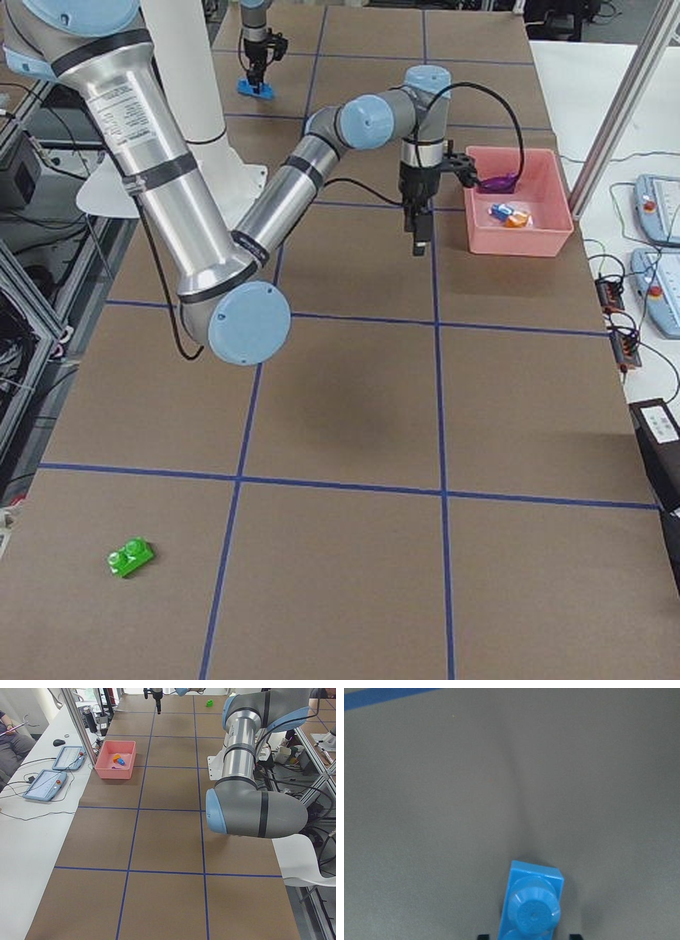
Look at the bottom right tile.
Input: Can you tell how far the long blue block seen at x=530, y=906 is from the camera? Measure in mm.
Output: about 136 millimetres
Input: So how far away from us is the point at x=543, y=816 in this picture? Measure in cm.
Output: about 16.9 centimetres
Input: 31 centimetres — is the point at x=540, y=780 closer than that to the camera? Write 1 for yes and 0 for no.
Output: 1
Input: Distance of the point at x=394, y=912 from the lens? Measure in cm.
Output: about 17.7 centimetres
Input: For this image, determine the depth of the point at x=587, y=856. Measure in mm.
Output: about 169 millimetres
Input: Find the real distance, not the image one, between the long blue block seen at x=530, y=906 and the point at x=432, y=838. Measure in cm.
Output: about 8.3 centimetres
